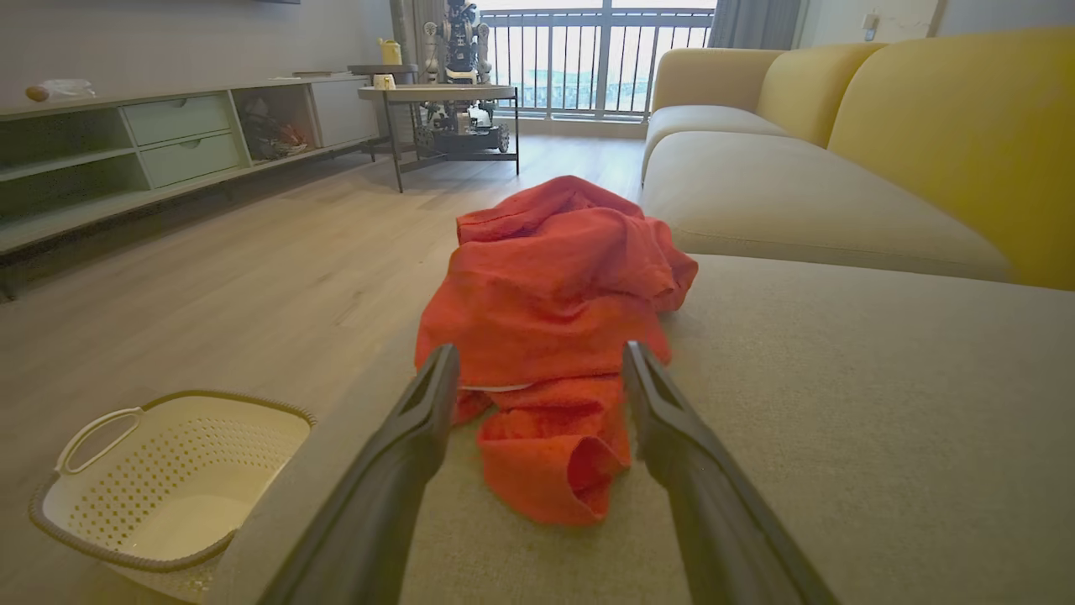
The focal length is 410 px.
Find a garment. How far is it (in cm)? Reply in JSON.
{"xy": [553, 318], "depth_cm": 24.0}
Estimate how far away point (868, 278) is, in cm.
41.7
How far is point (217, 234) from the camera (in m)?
1.599
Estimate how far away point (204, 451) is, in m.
0.617
